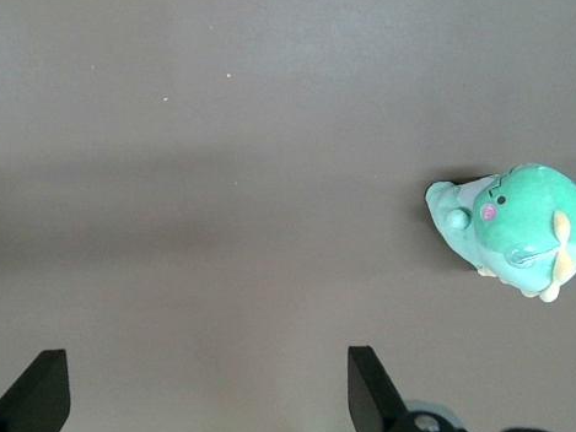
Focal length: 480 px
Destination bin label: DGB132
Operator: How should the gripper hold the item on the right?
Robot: Gently around its soft body
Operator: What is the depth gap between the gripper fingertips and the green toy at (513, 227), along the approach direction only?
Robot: 27.5 centimeters
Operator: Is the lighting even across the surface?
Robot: No, there are soft shadows and brighter patches
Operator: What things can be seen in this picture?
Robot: A green plush toy, black gripper fingers, a grey surface
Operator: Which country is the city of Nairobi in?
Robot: Nairobi is in Kenya.
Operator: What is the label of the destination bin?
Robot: DGB132
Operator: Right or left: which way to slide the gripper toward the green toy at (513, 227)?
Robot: Right
